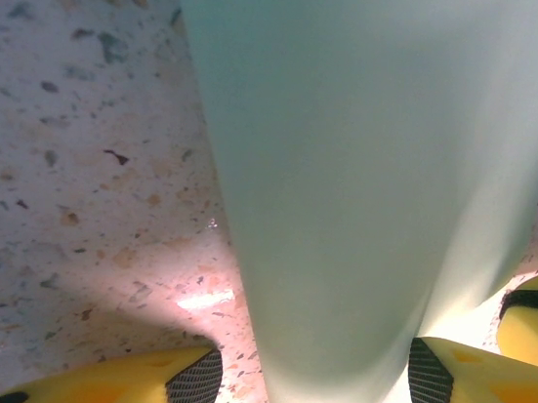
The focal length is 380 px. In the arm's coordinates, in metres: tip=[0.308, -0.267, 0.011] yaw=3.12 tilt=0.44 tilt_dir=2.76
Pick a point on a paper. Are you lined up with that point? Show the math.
Paper: at (381, 176)
Where the gripper would land: (304, 347)
Error right in the image ≈ 0.017 m
Error up in the image ≈ 0.044 m
Image right, in the arm's axes = (cos(yaw), sin(yaw)) = (cos(3.12), sin(3.12)) = (-1.000, 0.022)
Image up, in the arm's axes = (-sin(yaw), cos(yaw)) = (-0.022, -1.000)
Move = error right × image right + error up × image up = 0.017 × (-1.000, 0.022) + 0.044 × (-0.022, -1.000) = (-0.018, -0.044) m
Target = tip + move = (0.308, -0.267) + (-0.018, -0.044) = (0.290, -0.311) m
Length of the move = √((-0.018)² + (-0.044)²) = 0.048 m
Lined up (within 0.02 m)? 0.048 ≥ 0.02, so no
